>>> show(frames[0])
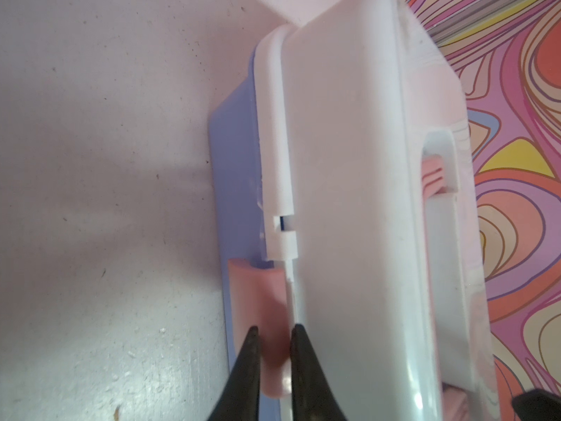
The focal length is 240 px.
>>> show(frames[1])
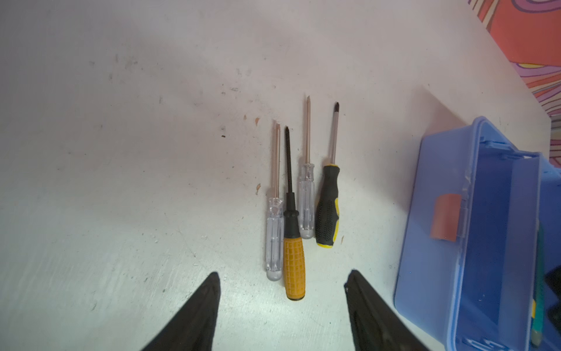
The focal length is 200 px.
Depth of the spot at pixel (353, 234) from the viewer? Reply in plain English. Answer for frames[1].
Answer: The spot at pixel (353, 234) sits about 24.6 centimetres away.
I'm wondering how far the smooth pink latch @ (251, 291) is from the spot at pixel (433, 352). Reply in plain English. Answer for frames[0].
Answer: 7.1 centimetres or so.
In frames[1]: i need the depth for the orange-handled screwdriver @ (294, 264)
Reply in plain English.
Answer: That's 18.9 centimetres.
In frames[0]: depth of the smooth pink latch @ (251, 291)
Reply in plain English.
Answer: Its depth is about 10.1 centimetres.
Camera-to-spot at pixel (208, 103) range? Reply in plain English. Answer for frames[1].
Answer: I'd say 18.1 centimetres.
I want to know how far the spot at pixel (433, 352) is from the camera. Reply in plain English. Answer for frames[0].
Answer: It's 8.8 centimetres away.
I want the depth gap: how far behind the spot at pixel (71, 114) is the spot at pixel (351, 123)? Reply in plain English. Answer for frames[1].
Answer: About 11.0 centimetres.
